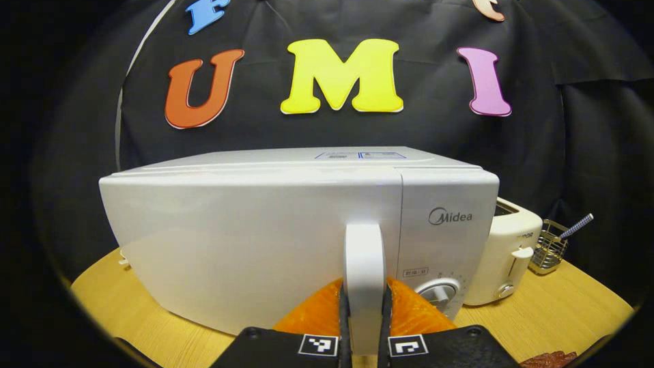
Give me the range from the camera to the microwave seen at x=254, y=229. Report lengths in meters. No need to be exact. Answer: Depth: 0.14 meters.
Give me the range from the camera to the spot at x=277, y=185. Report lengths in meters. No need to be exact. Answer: Depth: 0.13 meters.
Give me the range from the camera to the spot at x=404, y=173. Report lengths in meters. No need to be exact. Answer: Depth: 0.12 meters.
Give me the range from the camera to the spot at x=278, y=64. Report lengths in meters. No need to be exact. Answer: Depth: 0.55 meters.
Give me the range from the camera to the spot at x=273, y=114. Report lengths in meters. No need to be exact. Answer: Depth: 0.57 meters.
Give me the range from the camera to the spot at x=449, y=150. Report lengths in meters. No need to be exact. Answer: Depth: 0.54 meters.
